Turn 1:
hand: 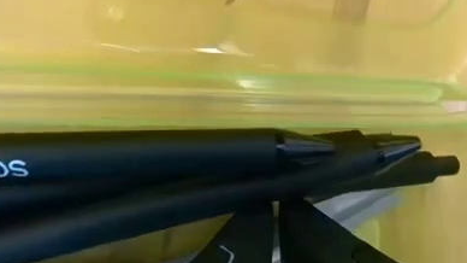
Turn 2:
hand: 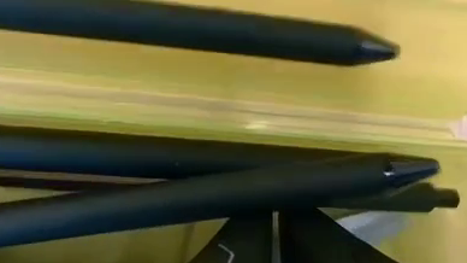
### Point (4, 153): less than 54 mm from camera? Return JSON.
{"estimate": false}

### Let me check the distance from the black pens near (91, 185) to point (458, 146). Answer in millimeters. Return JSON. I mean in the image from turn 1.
{"estimate_mm": 117}

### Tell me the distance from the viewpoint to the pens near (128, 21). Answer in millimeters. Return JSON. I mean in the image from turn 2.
{"estimate_mm": 94}

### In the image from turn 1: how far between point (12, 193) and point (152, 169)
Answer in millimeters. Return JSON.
{"estimate_mm": 32}

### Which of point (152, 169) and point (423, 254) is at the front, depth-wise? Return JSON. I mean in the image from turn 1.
{"estimate": "point (152, 169)"}

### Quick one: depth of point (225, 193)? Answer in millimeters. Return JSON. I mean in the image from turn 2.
{"estimate_mm": 92}

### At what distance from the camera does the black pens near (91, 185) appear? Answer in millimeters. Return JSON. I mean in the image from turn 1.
{"estimate_mm": 94}

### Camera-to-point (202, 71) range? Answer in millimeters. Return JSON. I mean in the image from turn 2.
{"estimate_mm": 128}

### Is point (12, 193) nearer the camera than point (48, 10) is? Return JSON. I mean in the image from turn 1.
{"estimate": true}

